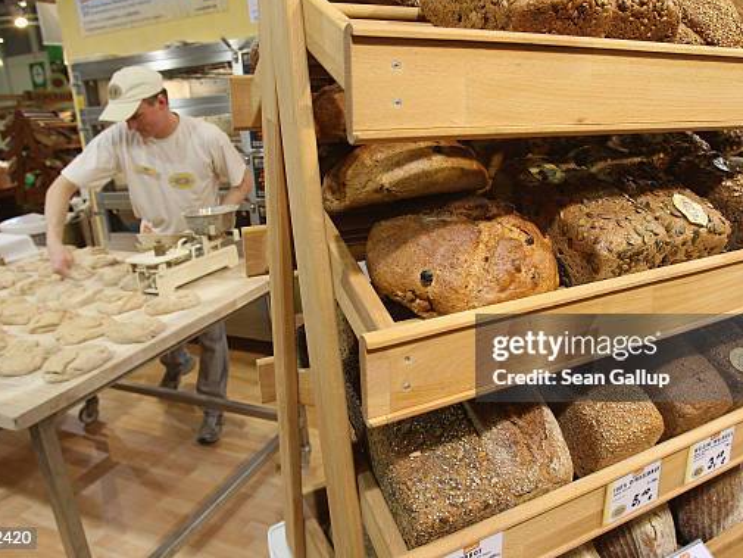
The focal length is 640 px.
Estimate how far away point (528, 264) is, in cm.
95.3
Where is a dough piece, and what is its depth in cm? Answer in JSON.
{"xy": [75, 362], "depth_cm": 150.5}
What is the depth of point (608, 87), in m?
0.864
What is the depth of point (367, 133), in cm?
76.4
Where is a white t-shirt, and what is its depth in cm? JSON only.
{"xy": [162, 170], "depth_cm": 258.4}
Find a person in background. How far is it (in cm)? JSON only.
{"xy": [156, 196], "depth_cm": 263.7}
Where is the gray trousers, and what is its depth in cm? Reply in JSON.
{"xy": [208, 361], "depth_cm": 249.4}
